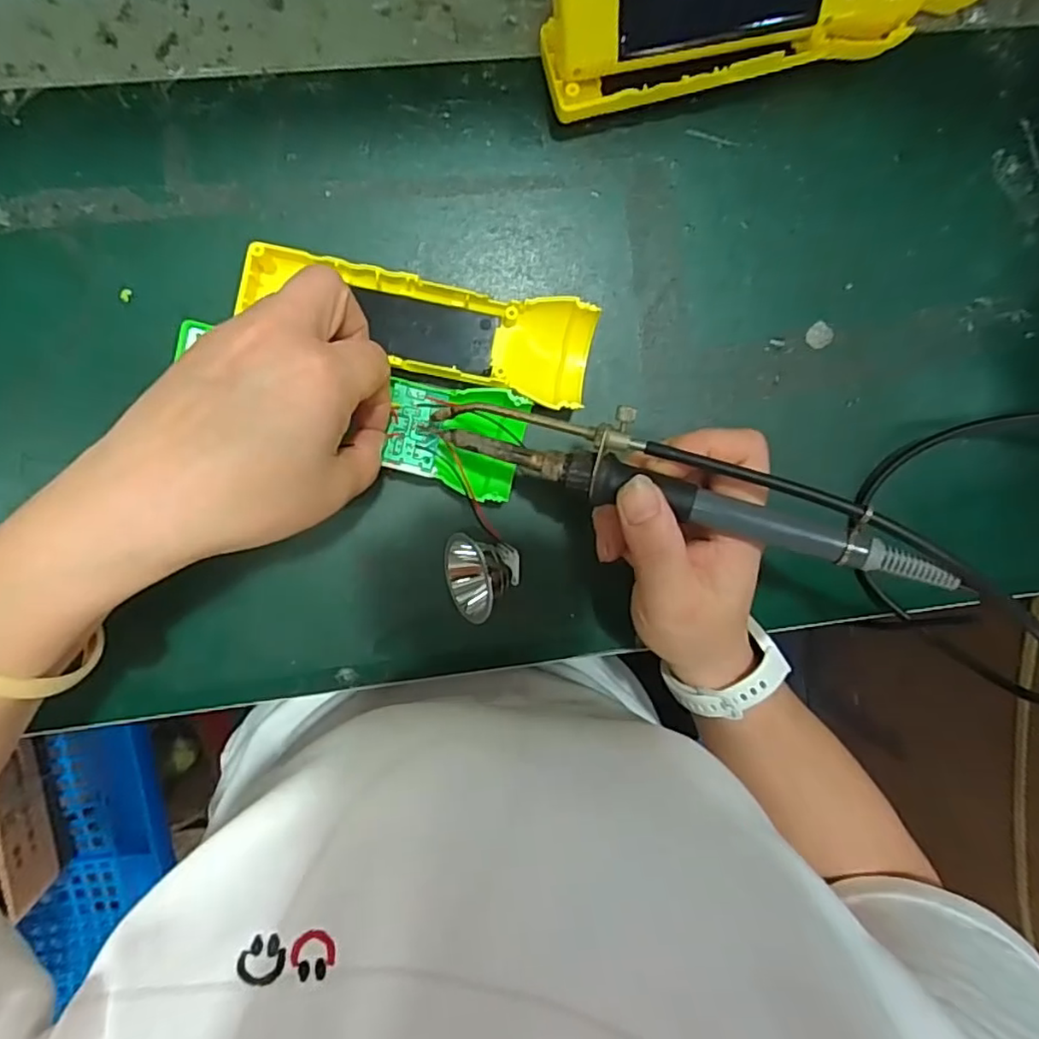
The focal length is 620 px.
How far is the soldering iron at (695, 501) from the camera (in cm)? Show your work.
Edge pixels: (432, 413), (957, 590)
True size across the view ≈ 22.2 cm
Size in pixels = √((957 - 432)² + (590 - 413)²) = 554 px
Depth = focal length × true size / size in pixels = 620 × 22.2 / 554 = 24.8 cm
